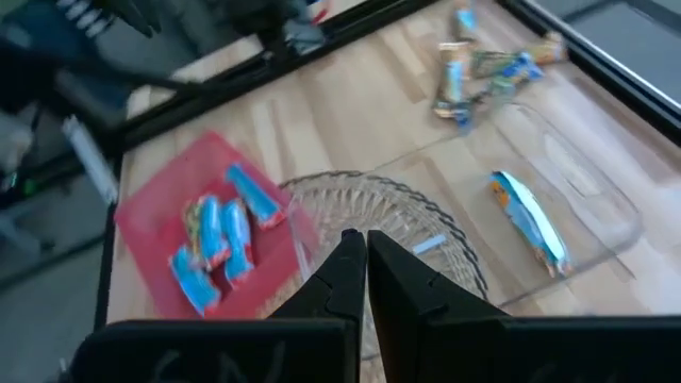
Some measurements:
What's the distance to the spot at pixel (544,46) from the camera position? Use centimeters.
46.1 cm

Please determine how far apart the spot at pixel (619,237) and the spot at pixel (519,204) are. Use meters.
0.097 m

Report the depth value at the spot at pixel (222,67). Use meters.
0.702 m

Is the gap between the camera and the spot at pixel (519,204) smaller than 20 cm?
nope

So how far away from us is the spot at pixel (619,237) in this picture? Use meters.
0.338 m

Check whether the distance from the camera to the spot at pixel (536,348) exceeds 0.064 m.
nope

